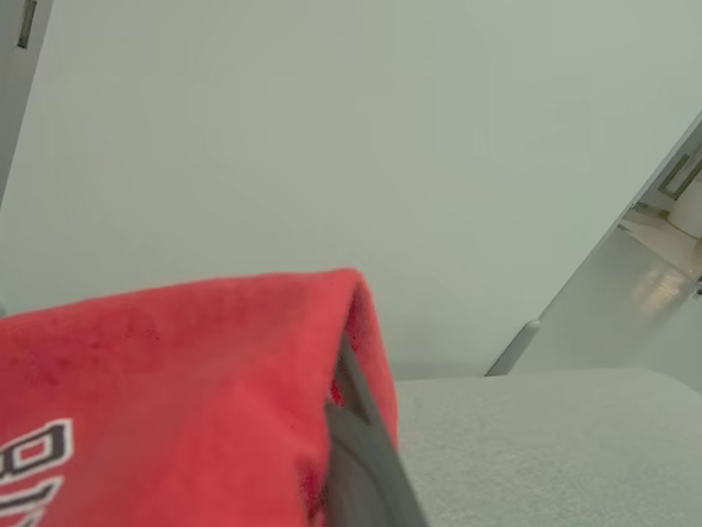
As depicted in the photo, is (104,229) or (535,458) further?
(104,229)

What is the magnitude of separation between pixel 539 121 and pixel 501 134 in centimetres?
6.2

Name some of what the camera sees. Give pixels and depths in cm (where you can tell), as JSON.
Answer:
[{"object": "clothing", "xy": [44, 478]}, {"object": "seat", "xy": [657, 526], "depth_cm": 48.0}]

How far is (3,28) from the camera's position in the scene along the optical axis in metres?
0.402

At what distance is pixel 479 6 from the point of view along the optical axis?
62.7 centimetres

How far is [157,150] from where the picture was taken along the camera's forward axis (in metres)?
0.521

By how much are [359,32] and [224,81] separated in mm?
138

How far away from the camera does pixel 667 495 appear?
1.741 feet

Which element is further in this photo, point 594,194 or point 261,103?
point 594,194

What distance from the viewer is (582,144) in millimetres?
879

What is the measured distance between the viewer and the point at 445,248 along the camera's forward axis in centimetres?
85.8

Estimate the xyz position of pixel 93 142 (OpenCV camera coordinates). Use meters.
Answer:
(-0.216, -0.102, 0.484)

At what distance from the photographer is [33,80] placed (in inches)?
16.99

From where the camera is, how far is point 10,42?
410mm

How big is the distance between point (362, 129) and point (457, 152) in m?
0.158

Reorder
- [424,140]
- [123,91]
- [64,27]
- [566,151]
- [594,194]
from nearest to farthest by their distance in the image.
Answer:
[64,27]
[123,91]
[424,140]
[566,151]
[594,194]

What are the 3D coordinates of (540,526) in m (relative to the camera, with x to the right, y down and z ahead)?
(0.124, 0.173, 0.405)

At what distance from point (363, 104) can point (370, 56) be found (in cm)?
5.0
